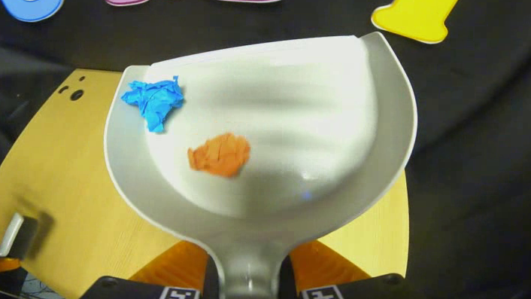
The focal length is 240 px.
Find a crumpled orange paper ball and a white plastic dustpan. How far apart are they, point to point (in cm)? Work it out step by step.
Crumpled orange paper ball: pixel (220, 154), depth ≈ 17.2 cm
White plastic dustpan: pixel (291, 117), depth ≈ 17.3 cm
Gap in the image plane ≈ 5.9 cm
Depth gap = 17.3 - 17.2 = 0.1 cm
Straight-line distance = √(gap in the image plane² + depth gap²) = √(5.9² + 0.1²) = 5.9 cm
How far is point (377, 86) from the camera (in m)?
0.159
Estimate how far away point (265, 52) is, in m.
0.190
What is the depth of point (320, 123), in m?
0.166
